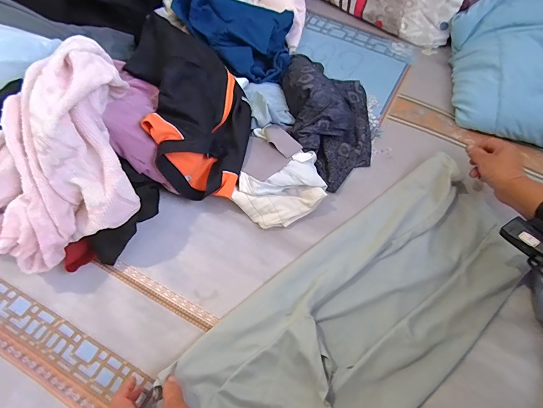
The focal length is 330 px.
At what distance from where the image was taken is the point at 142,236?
0.58 m

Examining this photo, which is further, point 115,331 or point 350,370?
point 115,331

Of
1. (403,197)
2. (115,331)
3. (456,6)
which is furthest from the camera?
(456,6)

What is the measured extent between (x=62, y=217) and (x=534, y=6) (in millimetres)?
978

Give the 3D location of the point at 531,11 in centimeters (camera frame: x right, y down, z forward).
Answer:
(55.0, -40.4, 67.0)

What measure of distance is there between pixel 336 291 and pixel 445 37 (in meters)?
0.68

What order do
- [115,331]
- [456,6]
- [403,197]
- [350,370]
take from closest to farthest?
1. [350,370]
2. [115,331]
3. [403,197]
4. [456,6]

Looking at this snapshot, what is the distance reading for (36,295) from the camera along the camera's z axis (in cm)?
53.8

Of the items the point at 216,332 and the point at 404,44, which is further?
the point at 404,44

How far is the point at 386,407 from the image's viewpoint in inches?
17.38

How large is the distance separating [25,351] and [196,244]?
0.29 metres

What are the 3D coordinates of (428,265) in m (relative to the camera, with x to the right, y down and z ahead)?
(0.269, 0.104, 0.551)

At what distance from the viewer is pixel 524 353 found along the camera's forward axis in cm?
48.8

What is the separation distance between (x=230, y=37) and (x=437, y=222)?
21.25 inches

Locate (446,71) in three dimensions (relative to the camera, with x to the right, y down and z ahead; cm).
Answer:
(40.7, -30.6, 74.6)

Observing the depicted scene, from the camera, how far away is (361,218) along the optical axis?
588 mm

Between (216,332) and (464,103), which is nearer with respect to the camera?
(216,332)

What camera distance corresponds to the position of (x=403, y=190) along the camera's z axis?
599 mm

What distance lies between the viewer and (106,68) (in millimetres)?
461

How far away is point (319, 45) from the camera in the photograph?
784mm

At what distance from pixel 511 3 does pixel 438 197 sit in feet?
1.60

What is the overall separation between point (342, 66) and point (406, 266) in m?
0.47

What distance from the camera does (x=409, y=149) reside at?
0.65 m
